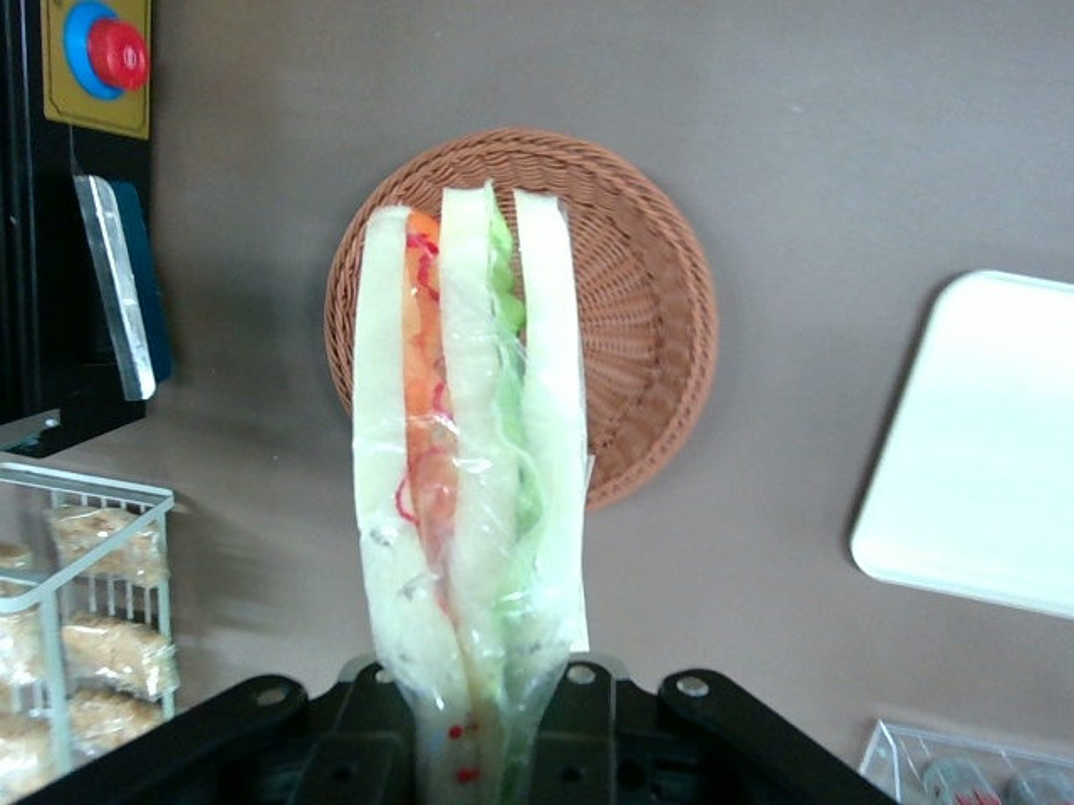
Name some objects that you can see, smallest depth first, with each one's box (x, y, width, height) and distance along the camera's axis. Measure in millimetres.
1. red emergency stop button: [86, 18, 63, 73]; 429 mm
2. black machine: [0, 0, 169, 458]; 465 mm
3. white wire basket: [0, 463, 175, 312]; 483 mm
4. round wicker basket: [326, 129, 391, 381]; 506 mm
5. white tray: [851, 272, 223, 345]; 538 mm
6. plastic wrapped bread: [47, 506, 121, 81]; 602 mm
7. clear plastic container: [859, 719, 215, 86]; 612 mm
8. plastic wrapped bread: [0, 542, 34, 55]; 632 mm
9. plastic wrapped bread: [62, 614, 116, 85]; 633 mm

